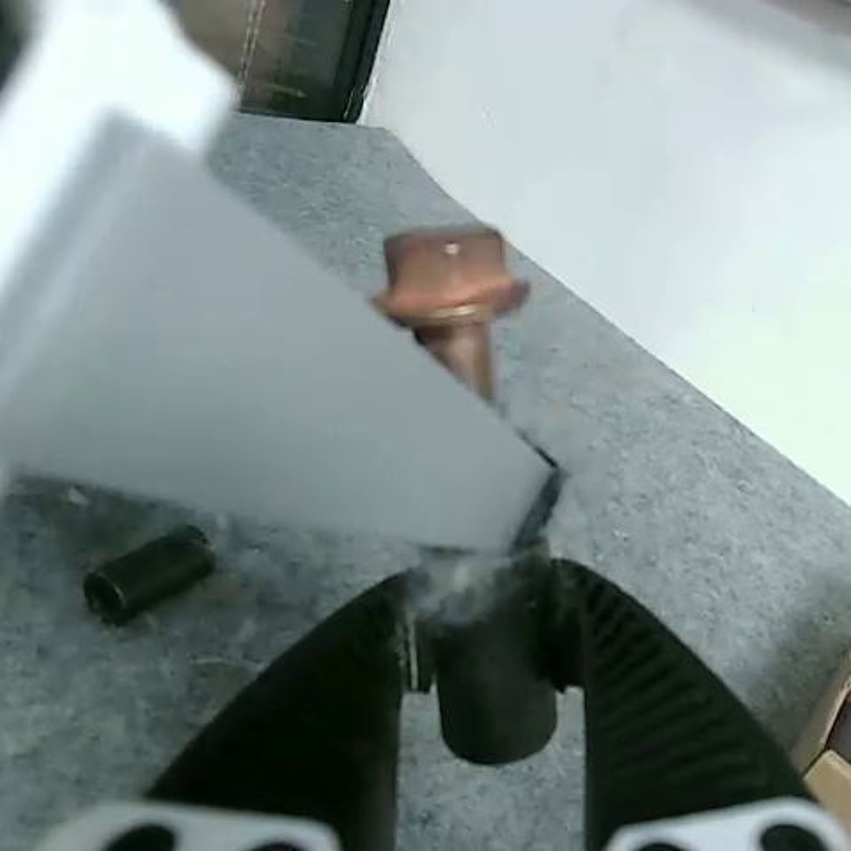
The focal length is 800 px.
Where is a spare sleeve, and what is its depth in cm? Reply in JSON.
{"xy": [149, 571], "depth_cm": 24.6}
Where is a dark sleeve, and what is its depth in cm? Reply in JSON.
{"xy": [491, 697], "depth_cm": 11.2}
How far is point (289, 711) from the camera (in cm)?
8.7
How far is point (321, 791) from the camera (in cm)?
7.8
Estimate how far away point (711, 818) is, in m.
0.077
